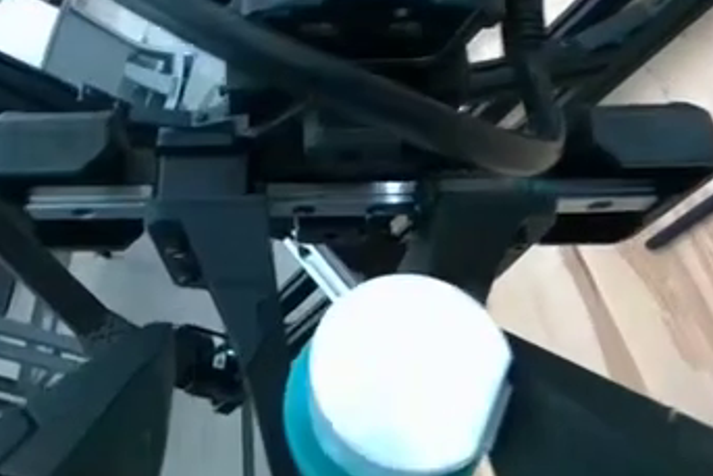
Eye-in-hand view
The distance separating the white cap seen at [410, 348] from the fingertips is 2.1cm.
